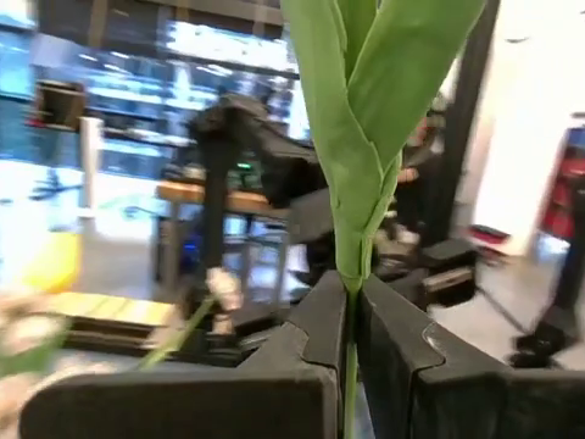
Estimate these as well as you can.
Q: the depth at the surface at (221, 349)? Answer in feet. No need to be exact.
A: 2 ft
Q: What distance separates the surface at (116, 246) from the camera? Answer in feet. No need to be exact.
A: 10 ft
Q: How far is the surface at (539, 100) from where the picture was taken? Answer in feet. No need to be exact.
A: 12 ft
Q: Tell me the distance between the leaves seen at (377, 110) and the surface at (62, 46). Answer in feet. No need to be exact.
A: 16 ft
